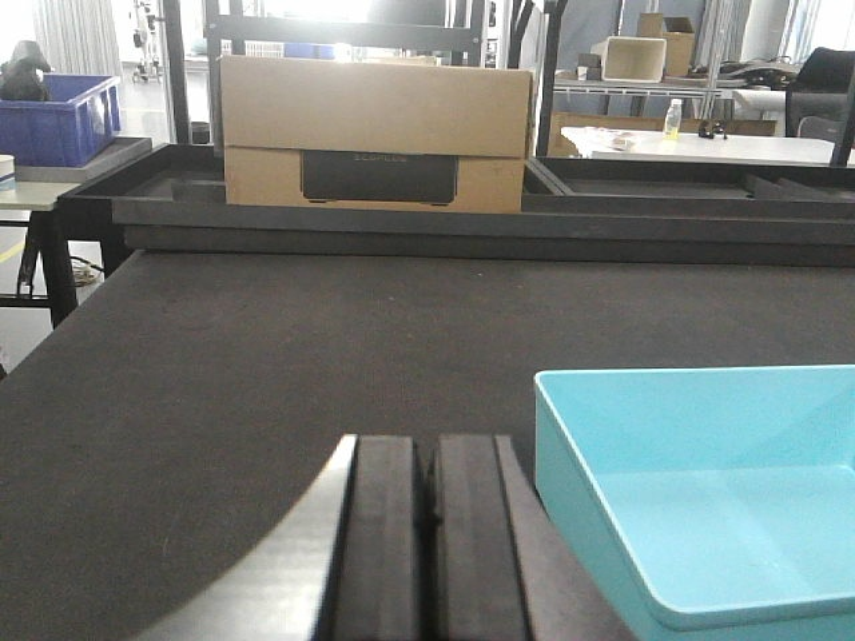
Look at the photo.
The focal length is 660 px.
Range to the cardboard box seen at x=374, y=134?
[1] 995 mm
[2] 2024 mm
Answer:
[1] 995 mm
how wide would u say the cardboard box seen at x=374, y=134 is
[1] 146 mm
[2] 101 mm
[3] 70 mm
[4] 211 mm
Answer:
[4] 211 mm
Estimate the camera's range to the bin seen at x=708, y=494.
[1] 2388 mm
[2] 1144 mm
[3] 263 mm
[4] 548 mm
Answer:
[4] 548 mm
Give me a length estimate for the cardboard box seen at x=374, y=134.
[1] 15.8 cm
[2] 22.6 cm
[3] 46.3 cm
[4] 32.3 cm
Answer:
[3] 46.3 cm
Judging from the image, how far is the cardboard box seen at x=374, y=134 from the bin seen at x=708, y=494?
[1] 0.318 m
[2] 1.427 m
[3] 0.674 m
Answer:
[3] 0.674 m
